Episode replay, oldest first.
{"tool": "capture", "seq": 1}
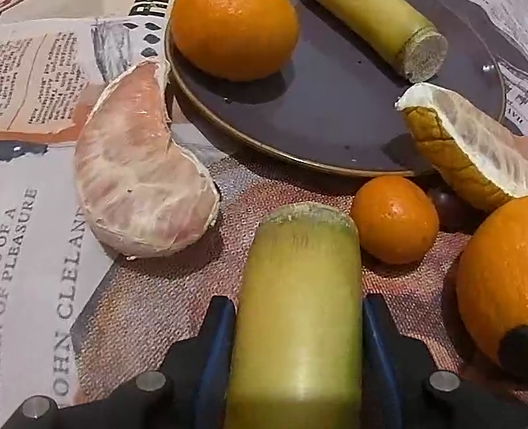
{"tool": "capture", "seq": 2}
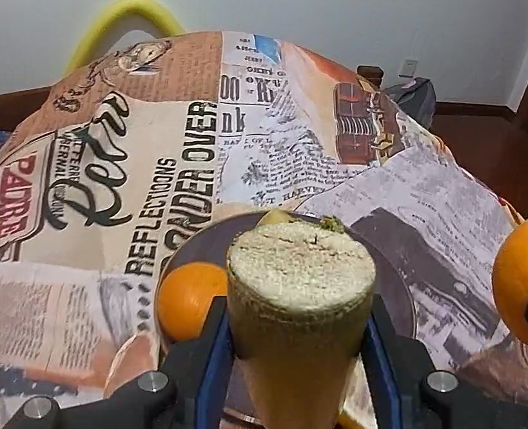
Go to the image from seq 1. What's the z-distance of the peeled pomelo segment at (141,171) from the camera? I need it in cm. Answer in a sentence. The depth is 13 centimeters.
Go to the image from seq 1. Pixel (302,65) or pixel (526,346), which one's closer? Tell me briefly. Going with pixel (526,346).
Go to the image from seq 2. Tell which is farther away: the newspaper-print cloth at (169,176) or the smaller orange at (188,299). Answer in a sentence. That would be the newspaper-print cloth.
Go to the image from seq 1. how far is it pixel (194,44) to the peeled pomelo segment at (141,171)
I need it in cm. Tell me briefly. Best guess: 7 centimeters.
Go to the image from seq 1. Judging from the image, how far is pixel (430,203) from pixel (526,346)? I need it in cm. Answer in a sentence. The distance is about 6 centimeters.
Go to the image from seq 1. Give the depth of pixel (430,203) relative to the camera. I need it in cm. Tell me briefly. Around 14 centimeters.
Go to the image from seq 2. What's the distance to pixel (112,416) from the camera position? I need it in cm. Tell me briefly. About 7 centimeters.
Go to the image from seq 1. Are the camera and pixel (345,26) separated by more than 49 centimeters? no
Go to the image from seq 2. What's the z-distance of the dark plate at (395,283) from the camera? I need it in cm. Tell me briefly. 31 centimeters from the camera.
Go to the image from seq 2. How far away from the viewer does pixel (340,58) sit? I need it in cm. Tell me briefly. About 164 centimeters.
